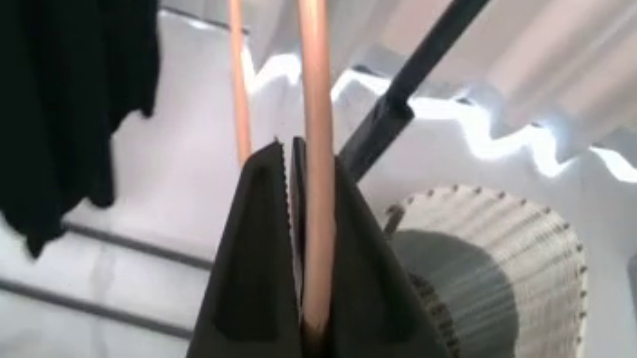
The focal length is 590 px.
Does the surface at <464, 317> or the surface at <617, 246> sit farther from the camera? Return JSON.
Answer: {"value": "surface at <617, 246>"}
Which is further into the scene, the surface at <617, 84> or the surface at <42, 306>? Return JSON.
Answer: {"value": "surface at <617, 84>"}
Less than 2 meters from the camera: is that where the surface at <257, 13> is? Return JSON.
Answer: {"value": true}
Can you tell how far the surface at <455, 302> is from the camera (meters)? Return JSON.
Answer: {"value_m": 1.140}
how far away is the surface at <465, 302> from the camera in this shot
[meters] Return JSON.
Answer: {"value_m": 1.122}
